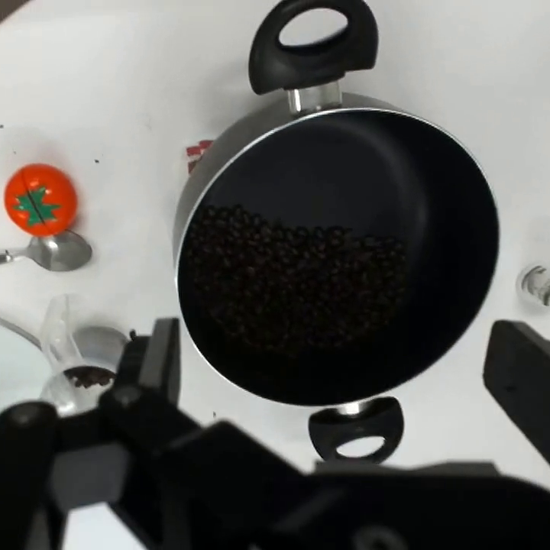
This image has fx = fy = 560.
Mirror the photo across its vertical centre line. From the tomato at pixel [40, 193], which way is the white bottle at pixel [549, 289] now, left or right?
Answer: left
Compared with the spot now at the image centre, does the white bottle at pixel [549, 289] slip out of the picture later or earlier when the camera turns left?
Answer: earlier
